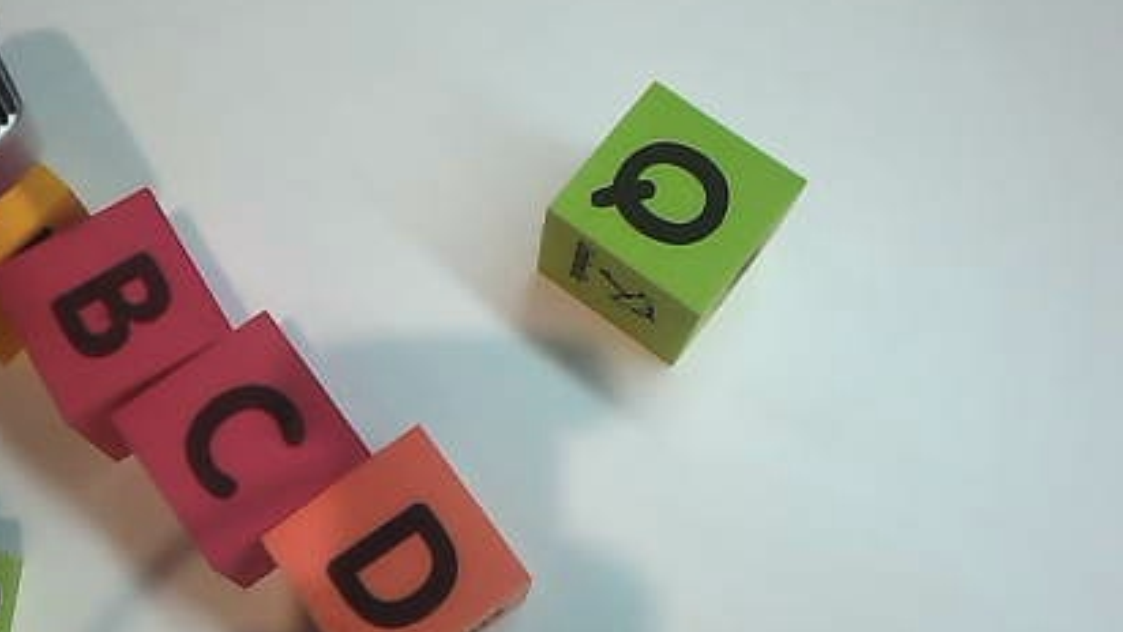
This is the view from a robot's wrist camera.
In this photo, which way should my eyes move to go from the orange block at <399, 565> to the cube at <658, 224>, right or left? right
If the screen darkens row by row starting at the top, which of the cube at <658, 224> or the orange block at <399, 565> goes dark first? the cube
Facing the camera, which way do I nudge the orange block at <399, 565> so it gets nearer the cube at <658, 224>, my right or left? left
